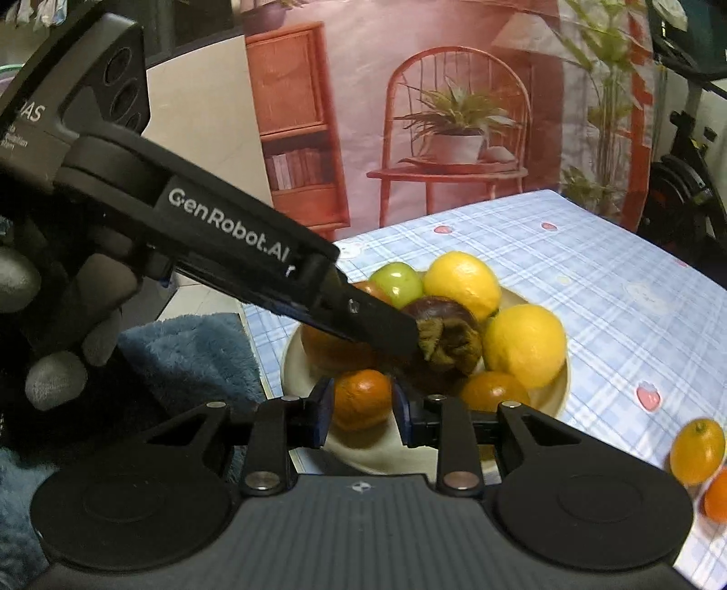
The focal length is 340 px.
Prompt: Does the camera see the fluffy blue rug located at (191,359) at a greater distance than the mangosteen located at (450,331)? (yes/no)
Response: Yes.

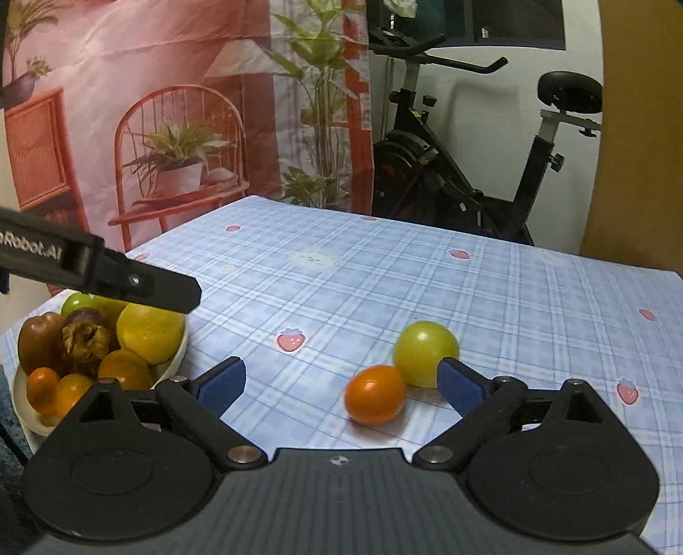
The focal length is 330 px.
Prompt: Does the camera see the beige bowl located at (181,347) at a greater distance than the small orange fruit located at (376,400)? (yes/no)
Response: Yes.

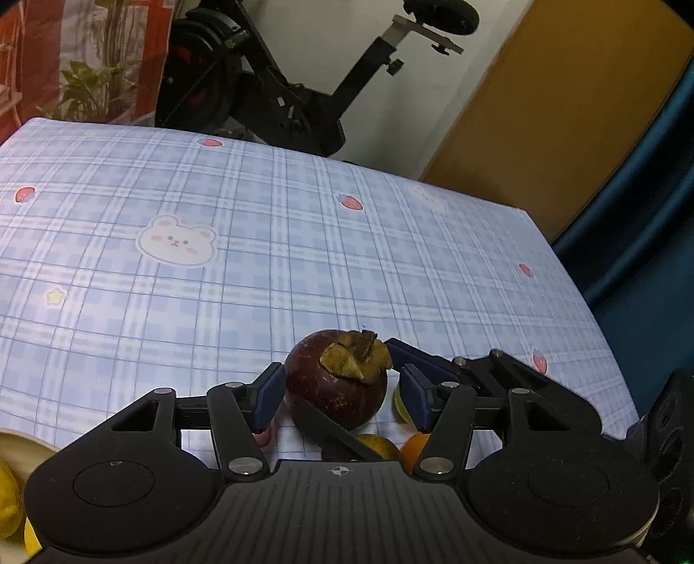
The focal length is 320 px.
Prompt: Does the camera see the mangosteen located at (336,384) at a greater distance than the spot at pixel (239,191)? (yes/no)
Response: No.

